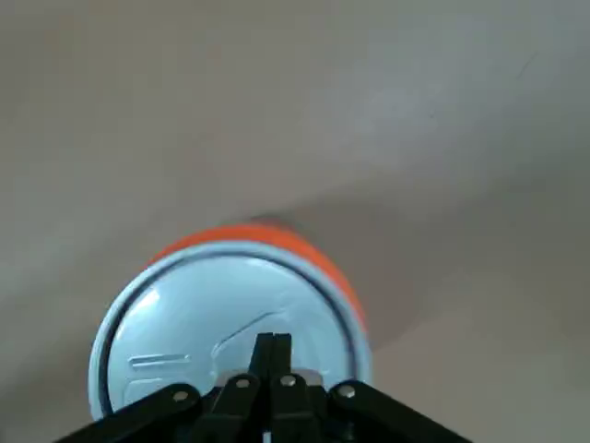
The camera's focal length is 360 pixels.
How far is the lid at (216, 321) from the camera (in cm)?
21.1
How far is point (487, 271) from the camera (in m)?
0.427
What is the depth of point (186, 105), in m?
0.406
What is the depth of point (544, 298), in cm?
43.1
